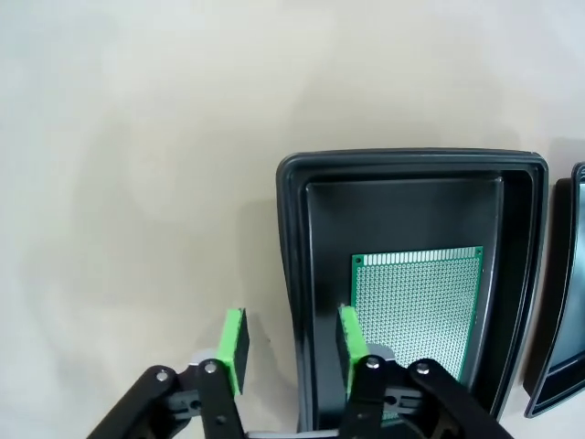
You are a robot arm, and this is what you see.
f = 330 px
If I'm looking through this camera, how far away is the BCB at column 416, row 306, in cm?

17.6 cm

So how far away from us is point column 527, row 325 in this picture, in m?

0.151 m

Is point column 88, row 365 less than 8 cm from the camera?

no

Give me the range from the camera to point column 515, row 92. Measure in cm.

15.8 cm

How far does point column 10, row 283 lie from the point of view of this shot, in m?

0.159 m

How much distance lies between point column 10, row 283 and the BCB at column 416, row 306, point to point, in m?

0.260 m

